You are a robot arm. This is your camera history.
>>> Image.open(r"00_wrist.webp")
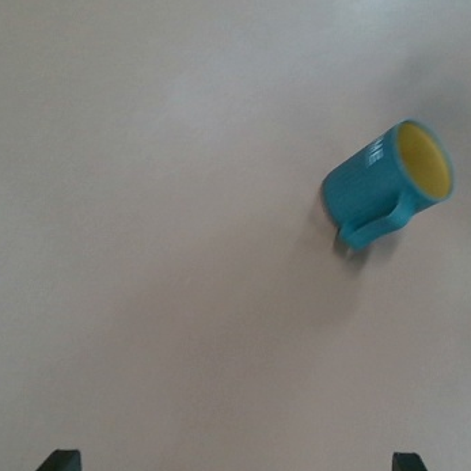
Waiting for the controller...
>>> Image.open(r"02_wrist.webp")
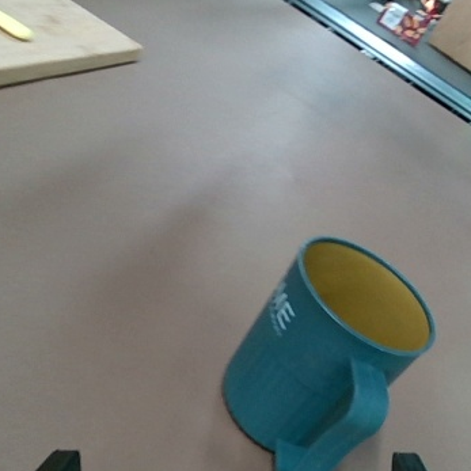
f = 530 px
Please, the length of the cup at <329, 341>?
4.7 in.
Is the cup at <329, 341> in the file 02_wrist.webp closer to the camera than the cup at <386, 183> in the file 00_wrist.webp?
Yes.
